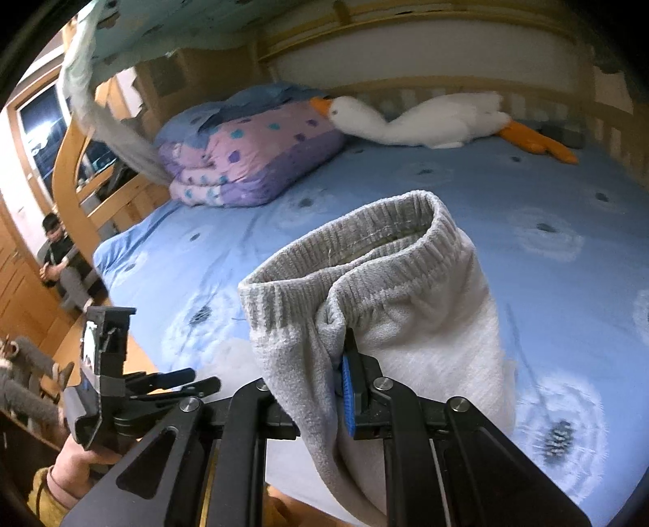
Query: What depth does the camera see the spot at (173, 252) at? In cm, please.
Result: 66.6 cm
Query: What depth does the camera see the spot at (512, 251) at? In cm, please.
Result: 32.9 cm
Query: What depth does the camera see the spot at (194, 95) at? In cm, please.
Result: 90.5 cm
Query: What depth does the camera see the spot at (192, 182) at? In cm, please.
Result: 84.8 cm
